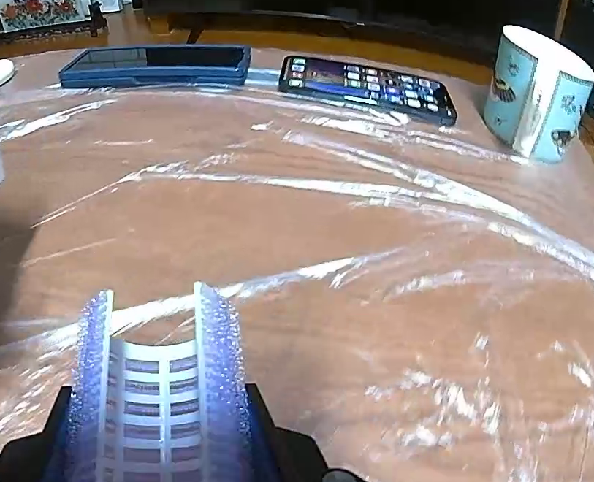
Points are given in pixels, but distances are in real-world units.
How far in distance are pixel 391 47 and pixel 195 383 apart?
1313 mm

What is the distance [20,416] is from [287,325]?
0.120 meters

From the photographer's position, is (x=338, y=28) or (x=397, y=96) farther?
(x=338, y=28)

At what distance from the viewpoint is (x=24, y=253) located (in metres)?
0.205

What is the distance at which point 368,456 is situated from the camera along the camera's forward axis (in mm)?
157

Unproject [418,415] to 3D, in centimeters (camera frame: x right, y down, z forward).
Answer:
(5.3, 6.8, 17.1)

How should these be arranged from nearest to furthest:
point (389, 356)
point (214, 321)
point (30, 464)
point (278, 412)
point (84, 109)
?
point (30, 464)
point (214, 321)
point (278, 412)
point (389, 356)
point (84, 109)

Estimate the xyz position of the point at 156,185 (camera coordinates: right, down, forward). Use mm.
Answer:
(-79, -33, 249)

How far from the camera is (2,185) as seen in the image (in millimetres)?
243

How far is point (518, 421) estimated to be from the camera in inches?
6.82

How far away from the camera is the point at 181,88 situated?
334 millimetres

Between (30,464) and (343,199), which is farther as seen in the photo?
(343,199)

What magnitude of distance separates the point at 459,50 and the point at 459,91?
99.5 centimetres

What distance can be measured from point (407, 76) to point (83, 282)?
314mm

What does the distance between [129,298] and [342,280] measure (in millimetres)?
100

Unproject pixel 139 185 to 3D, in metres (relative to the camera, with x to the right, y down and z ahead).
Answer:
(-0.090, -0.034, 0.249)

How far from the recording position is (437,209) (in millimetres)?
260

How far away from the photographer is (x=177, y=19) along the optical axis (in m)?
1.222

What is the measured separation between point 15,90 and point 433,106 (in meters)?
0.357

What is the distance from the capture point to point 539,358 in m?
0.197

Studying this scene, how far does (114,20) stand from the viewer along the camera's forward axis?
51.60 inches

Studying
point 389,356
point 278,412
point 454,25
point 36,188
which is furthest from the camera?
point 454,25

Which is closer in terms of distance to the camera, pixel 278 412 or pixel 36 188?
pixel 278 412
